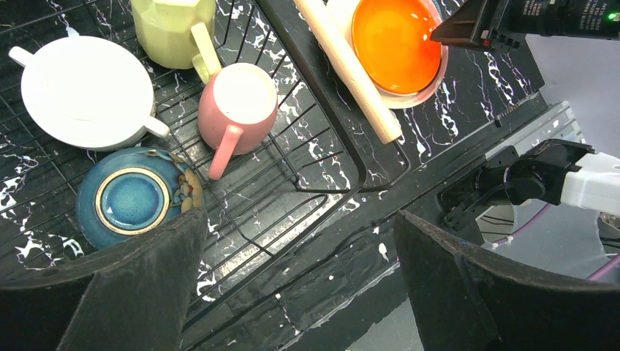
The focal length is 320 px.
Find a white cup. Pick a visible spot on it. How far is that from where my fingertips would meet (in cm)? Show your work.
Where the fingertips would meet: at (299, 216), depth ≈ 14.9 cm
White cup: at (84, 91), depth ≈ 28.8 cm
Ahead = object depth - fingertip depth = 28.8 - 14.9 = 13.9 cm
Right of the fingertips ≈ -20.1 cm
Down from the fingertips ≈ -9.8 cm
Total distance = √(ahead² + right² + down²) = √(13.9² + (-20.1)² + (-9.8)²) = 26.3 cm
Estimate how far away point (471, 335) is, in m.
0.08
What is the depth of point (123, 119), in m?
0.30
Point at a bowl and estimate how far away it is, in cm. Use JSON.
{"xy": [135, 197], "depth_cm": 28.1}
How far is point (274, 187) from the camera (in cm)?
41.4
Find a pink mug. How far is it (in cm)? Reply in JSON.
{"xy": [237, 106], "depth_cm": 28.2}
